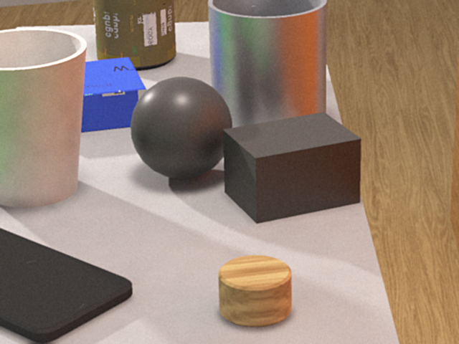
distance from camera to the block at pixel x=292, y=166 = 78.8 cm.
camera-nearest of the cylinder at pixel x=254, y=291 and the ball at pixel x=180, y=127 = The cylinder.
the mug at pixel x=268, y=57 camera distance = 87.4 cm.
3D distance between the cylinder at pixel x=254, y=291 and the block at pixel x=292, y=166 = 13.7 cm.
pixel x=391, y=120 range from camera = 326.1 cm.
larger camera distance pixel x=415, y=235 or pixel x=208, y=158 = Pixel x=415, y=235.
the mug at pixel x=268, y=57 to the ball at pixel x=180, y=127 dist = 9.4 cm.
